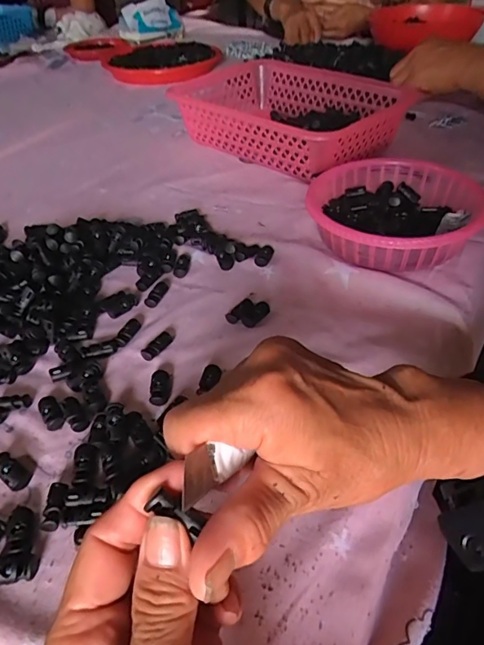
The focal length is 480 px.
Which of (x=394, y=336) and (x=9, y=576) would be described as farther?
(x=394, y=336)

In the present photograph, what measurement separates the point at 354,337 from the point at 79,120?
62.1 cm

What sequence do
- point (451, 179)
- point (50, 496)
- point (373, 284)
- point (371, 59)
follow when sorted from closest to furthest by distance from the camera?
point (50, 496) < point (373, 284) < point (451, 179) < point (371, 59)

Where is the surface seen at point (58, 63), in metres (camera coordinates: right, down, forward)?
(-0.403, -0.569, 1.046)

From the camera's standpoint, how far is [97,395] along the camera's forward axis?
1.156 ft

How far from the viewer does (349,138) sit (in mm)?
552

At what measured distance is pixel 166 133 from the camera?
2.415 feet

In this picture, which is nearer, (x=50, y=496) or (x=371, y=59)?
(x=50, y=496)

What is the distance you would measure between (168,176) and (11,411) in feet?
1.25

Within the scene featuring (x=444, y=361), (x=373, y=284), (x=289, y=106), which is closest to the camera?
(x=444, y=361)

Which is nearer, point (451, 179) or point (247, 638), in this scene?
point (247, 638)

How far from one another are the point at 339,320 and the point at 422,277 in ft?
0.33

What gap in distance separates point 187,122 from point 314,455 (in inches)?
23.83

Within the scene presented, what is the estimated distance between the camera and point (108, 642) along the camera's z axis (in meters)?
0.17

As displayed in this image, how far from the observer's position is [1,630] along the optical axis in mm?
244

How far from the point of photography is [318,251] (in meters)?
0.48

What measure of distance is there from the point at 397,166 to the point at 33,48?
1029 millimetres

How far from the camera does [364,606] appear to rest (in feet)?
0.81

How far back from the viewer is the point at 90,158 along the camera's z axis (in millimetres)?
666

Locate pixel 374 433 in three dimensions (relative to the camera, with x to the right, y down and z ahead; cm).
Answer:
(5.8, 4.9, 20.8)

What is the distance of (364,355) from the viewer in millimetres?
381

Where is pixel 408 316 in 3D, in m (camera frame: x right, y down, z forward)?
(0.141, -0.005, 0.404)

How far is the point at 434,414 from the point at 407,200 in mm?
341
